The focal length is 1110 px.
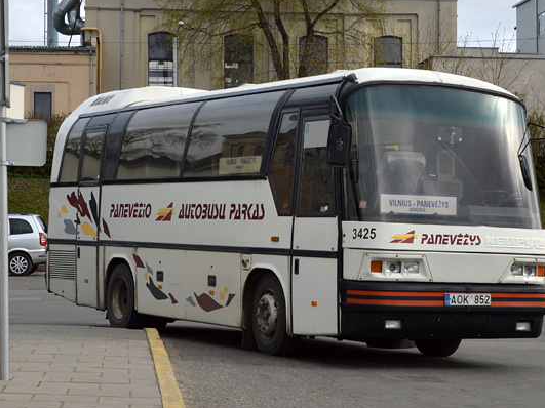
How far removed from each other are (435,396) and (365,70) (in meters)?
3.90

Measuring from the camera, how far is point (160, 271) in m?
14.9

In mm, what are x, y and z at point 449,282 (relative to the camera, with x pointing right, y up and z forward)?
(1762, -784, 11011)

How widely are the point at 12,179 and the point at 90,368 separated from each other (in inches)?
1495

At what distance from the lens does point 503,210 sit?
1145cm

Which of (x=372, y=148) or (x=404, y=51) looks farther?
(x=404, y=51)

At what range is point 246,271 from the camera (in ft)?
41.8

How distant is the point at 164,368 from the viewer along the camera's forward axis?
985cm

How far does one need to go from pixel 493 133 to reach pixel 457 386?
295cm

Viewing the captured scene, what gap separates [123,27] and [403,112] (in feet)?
167

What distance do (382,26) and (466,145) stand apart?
38910 mm

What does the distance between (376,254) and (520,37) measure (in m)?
66.3

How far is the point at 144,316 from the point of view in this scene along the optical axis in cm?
1592

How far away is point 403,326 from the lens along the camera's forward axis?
35.9 ft

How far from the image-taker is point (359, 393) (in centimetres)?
975

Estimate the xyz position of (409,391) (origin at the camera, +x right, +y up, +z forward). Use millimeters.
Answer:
(1220, -1666, 9925)

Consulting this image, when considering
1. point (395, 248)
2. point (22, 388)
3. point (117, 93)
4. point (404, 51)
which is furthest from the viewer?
point (404, 51)

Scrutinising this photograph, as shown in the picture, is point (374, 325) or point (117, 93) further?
point (117, 93)

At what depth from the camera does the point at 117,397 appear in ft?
27.3

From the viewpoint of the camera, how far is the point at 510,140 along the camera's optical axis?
11.8 meters

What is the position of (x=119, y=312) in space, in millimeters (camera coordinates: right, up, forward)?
(-2143, -1517, 16022)

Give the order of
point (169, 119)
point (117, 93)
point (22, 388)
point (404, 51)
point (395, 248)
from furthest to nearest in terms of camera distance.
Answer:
point (404, 51)
point (117, 93)
point (169, 119)
point (395, 248)
point (22, 388)

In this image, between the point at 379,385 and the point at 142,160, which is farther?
the point at 142,160
